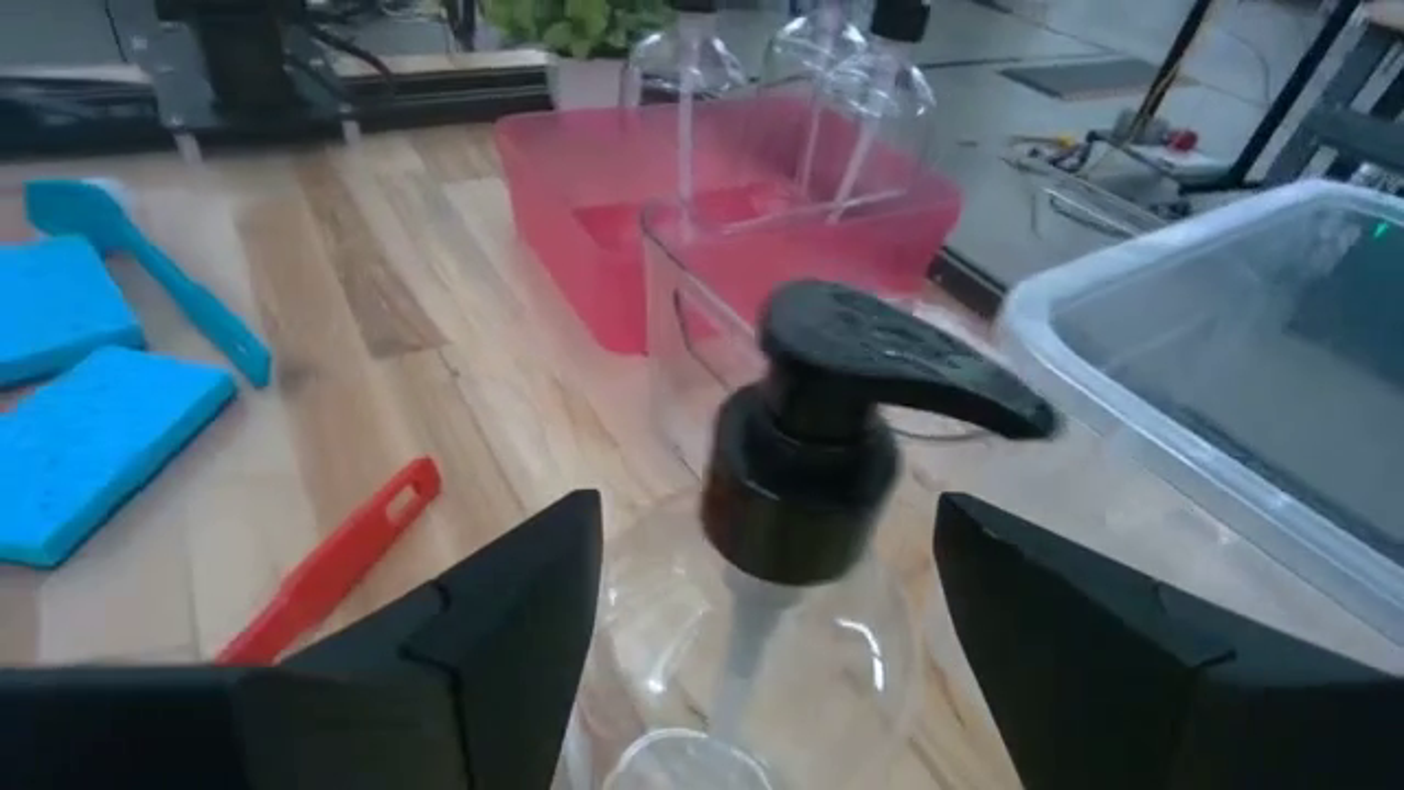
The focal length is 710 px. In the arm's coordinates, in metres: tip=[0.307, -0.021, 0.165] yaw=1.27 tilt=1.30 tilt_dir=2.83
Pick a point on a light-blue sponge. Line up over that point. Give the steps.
Light-blue sponge: at (95, 431)
Where the gripper would land: (773, 525)
Error right in the image ≈ -0.244 m
Error up in the image ≈ 0.137 m
Image right, in the arm's axes = (cos(yaw), sin(yaw)) = (cos(1.27), sin(1.27)) = (0.296, 0.955)
Image up, in the arm's axes = (-sin(yaw), cos(yaw)) = (-0.955, 0.296)
Move = error right × image right + error up × image up = -0.244 × (0.296, 0.955) + 0.137 × (-0.955, 0.296) = (-0.203, -0.192) m
Goal = tip + move = (0.307, -0.021) + (-0.203, -0.192) = (0.104, -0.213) m
Length of the move = √((-0.203)² + (-0.192)²) = 0.279 m
Lined up to begin with (within 0.02 m)? 0.279 ≥ 0.02, so no
